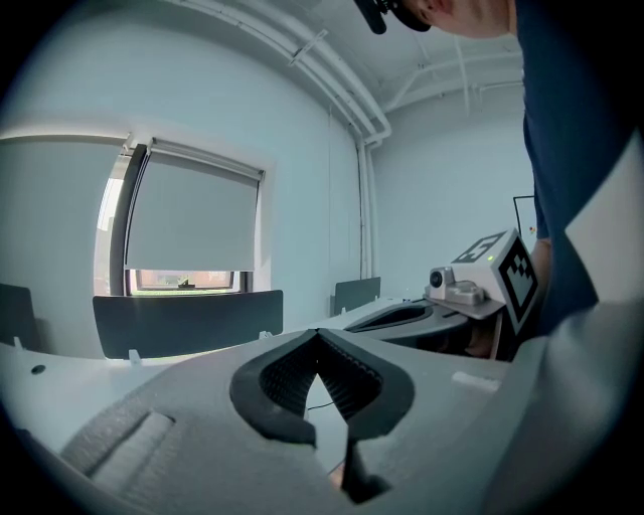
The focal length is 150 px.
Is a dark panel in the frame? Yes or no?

yes

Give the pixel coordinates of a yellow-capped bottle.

no yellow-capped bottle in view

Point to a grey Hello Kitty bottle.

not in view

